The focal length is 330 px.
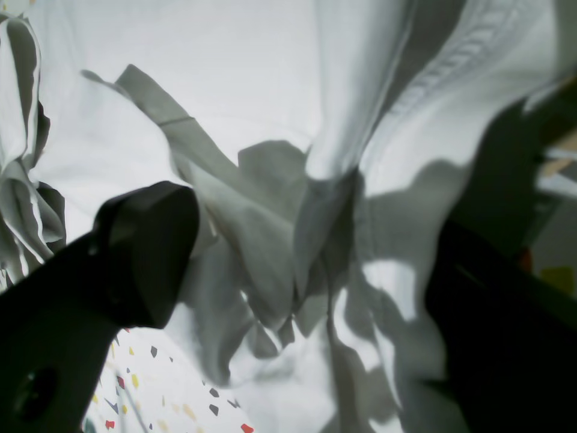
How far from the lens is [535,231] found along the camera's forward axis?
0.086 meters

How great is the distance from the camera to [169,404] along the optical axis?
19.2 cm

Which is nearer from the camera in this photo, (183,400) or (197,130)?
(197,130)

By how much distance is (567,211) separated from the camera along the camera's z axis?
8.2 cm

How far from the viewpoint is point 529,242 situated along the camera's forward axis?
87 mm

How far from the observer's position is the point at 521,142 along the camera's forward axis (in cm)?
8.3

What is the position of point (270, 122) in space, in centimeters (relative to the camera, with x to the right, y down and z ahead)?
(-0.7, -3.4, 11.7)

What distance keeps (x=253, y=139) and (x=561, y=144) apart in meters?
0.088

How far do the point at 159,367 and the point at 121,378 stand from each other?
46 mm

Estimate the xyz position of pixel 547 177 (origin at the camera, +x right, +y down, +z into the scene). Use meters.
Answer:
(0.062, -0.010, 0.082)

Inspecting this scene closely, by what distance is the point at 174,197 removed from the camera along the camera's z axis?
0.290ft

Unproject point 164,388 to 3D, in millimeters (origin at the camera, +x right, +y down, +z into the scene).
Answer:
(-74, 102, 191)

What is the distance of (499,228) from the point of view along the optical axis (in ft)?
0.293

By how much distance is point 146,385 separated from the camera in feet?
0.660

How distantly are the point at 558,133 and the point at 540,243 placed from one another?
2.7 cm

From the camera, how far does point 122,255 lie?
7.1 centimetres

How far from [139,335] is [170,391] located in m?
0.038
